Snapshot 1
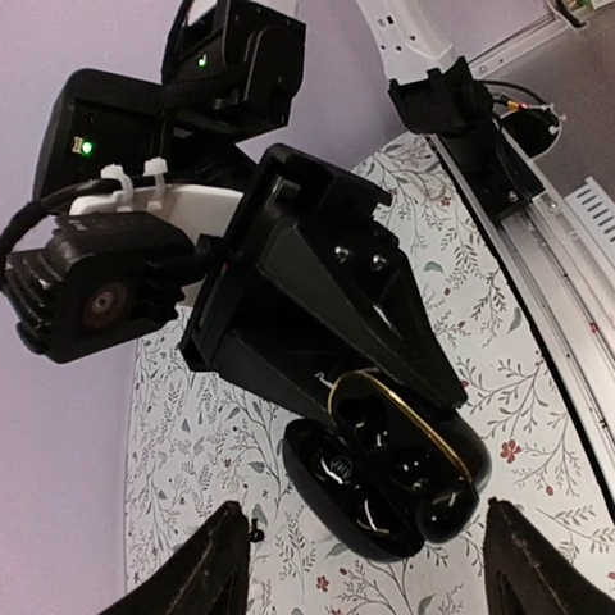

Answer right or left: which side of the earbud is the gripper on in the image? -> left
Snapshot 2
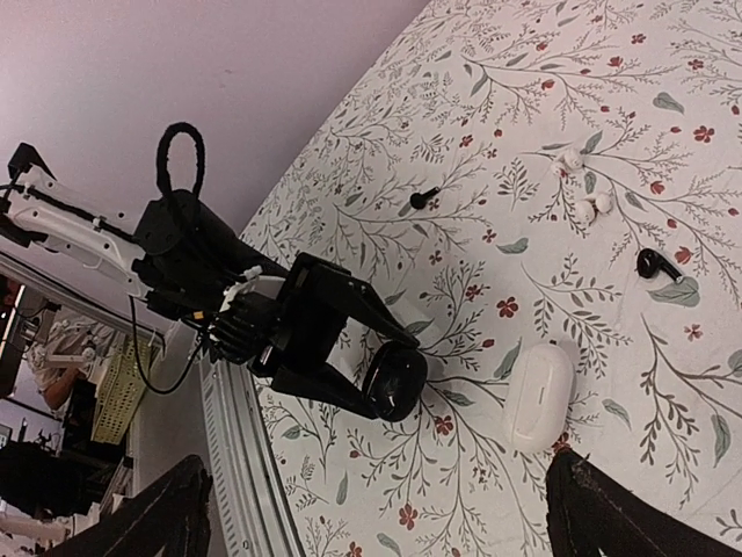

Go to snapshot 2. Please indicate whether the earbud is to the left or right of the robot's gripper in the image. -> right
